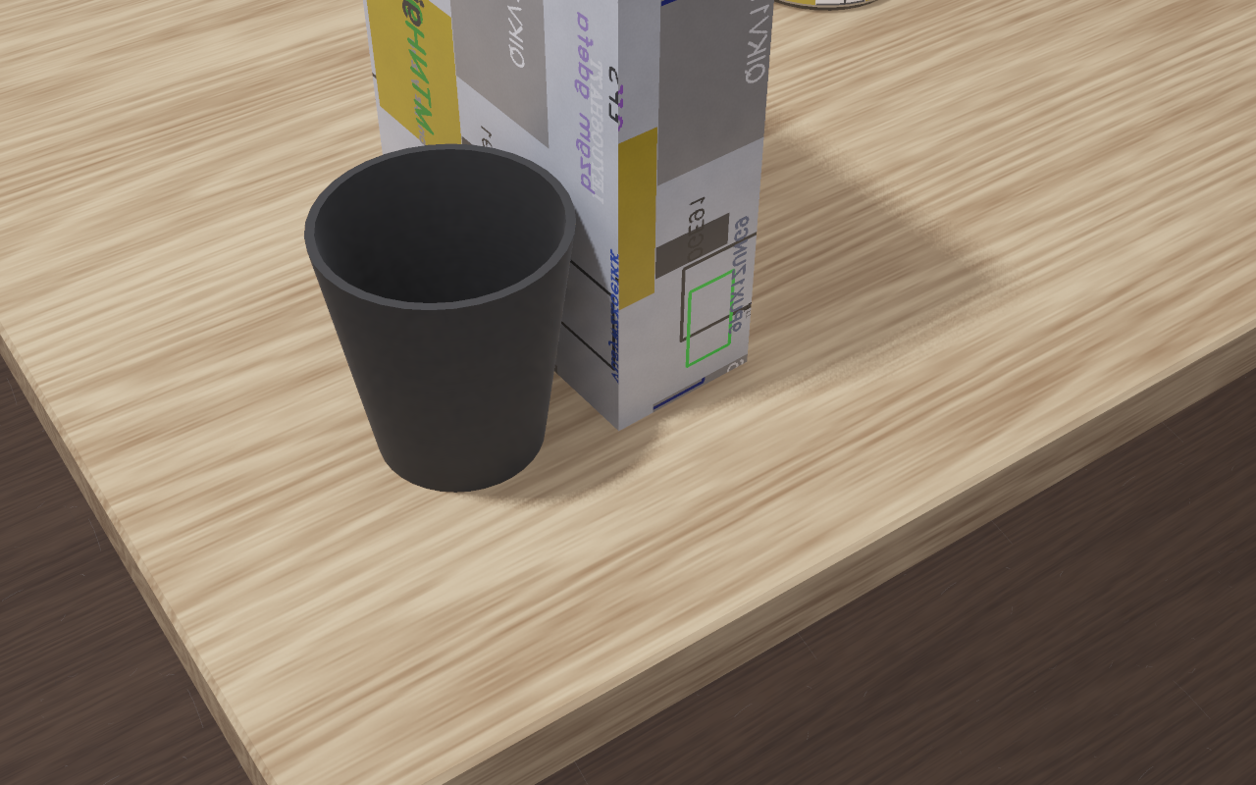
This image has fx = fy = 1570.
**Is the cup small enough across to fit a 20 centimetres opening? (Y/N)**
Y

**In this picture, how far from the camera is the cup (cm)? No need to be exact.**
Approximately 46 centimetres

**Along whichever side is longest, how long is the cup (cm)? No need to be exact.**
Approximately 11 centimetres

